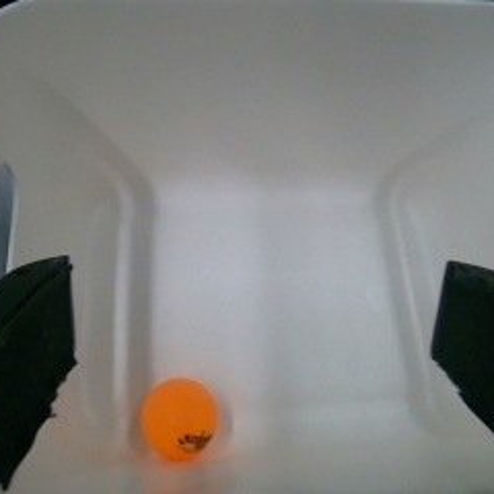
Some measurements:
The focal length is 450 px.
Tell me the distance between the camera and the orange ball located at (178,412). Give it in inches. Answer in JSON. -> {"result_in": 9.2}
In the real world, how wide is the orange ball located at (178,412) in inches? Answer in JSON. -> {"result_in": 1.6}
